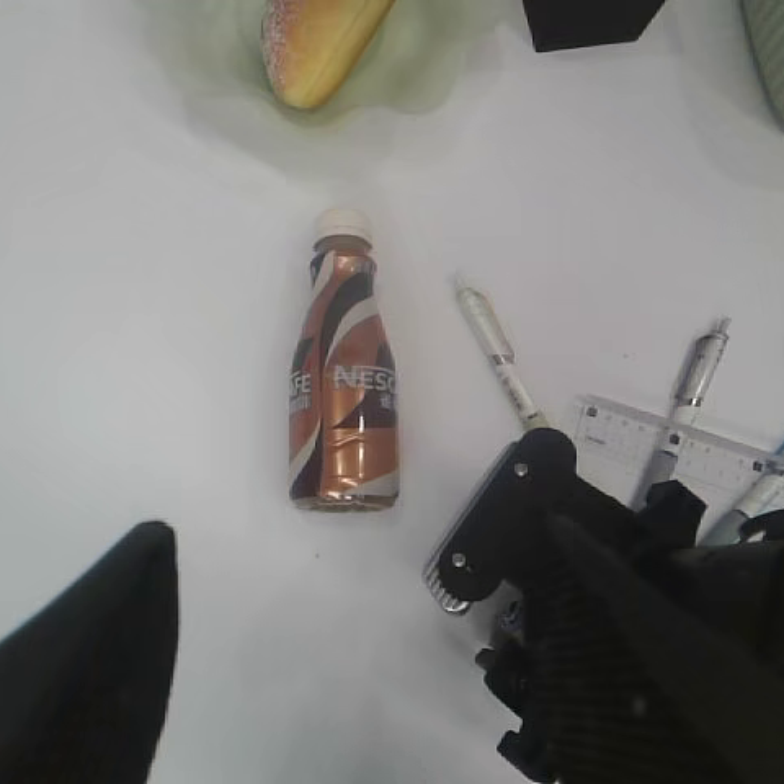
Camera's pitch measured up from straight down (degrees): 14°
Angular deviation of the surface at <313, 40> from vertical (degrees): 66°
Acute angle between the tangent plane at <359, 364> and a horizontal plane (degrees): 14°
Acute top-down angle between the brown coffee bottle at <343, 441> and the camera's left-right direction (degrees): 89°
